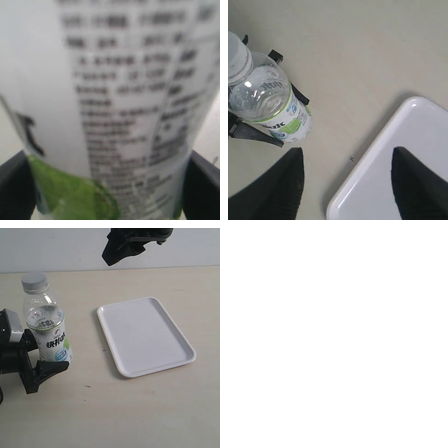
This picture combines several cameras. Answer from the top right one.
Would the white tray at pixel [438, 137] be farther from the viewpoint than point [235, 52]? yes
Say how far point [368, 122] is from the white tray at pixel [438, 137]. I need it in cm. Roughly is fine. 12
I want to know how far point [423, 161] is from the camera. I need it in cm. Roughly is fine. 37
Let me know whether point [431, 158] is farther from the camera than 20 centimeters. yes
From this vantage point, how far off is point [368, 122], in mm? 406
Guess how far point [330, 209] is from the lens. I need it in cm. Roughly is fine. 36
